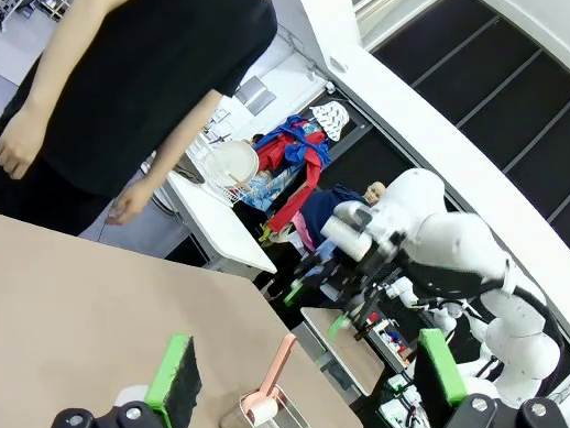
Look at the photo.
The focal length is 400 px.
Operator: What depth would a depth sensor at the camera report for the spot at (401, 37), in feet? Roughly is fine. Spell it out.
Robot: Fifteen feet
Operator: Less than 8.5 feet from the camera: is that where the spot at (528, 25) is?
Robot: Nope
Operator: Measure the spot at (401, 37) to the spot at (421, 116), straight line. Use feet. Roughly is fine. Spell it out.
Robot: Four feet
Operator: The spot at (351, 346) is how far from the spot at (408, 109), in feet? Roughly is fine. Spell it out.
Robot: Ten feet
Operator: If I drew a straight line from the spot at (214, 364) to the spot at (528, 25), how long would it be, in feet? Roughly is fine. Spell it out.
Robot: Sixteen feet
Operator: Depth estimate for the spot at (523, 15), please. Use feet. Roughly is fine. Spell it out.
Robot: Twelve feet
Operator: Checking: how far is the spot at (408, 109) from my camera right now, in feet? Roughly is fine. Spell it out.
Robot: Fourteen feet
Operator: Which object has the greater depth, the spot at (421, 116) or the spot at (351, 346)?
Robot: The spot at (421, 116)
